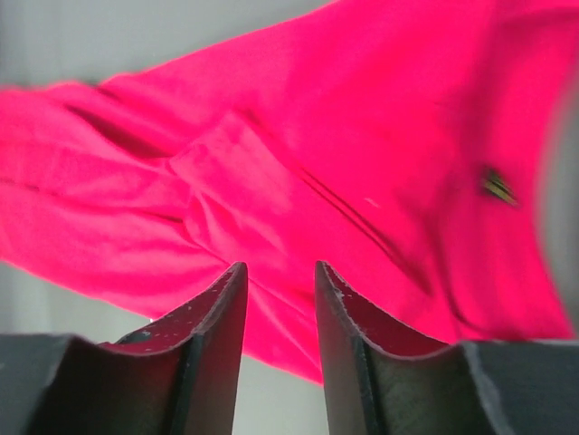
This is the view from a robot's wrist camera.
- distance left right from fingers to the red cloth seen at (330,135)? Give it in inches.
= right by 1.1
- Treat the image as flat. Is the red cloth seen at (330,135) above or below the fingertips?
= above
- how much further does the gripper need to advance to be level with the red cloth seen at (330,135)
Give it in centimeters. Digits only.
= 9.6
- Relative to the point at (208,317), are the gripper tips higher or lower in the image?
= higher
